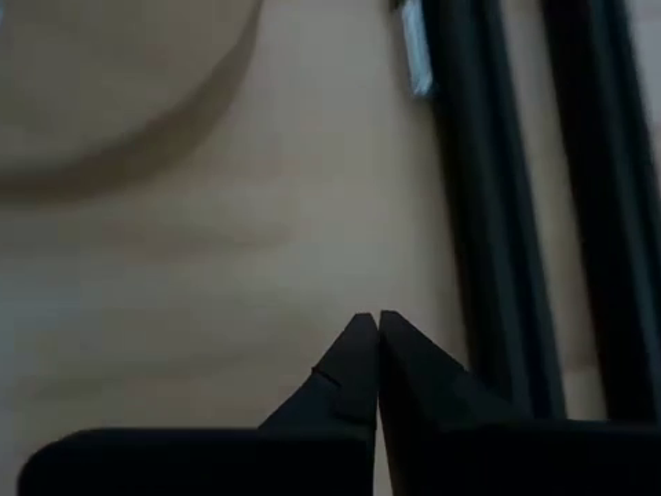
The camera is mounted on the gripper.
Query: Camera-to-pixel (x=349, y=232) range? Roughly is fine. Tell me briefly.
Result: Pixel (x=349, y=232) lies at roughly 14 cm from the camera.
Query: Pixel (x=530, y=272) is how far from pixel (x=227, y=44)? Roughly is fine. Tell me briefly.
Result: The estimated distance from pixel (x=530, y=272) to pixel (x=227, y=44) is 12 cm.
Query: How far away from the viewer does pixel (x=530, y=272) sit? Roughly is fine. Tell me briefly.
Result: The estimated depth of pixel (x=530, y=272) from the camera is 14 cm.
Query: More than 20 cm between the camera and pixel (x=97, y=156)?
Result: No.
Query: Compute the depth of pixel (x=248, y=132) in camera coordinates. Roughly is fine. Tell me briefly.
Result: From where the picture was taken, pixel (x=248, y=132) is about 14 cm away.
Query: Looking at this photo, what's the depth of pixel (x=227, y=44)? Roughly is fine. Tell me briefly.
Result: The distance from the camera to pixel (x=227, y=44) is 14 cm.
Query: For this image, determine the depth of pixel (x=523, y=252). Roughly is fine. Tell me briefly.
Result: In camera coordinates, pixel (x=523, y=252) has a depth of 14 cm.
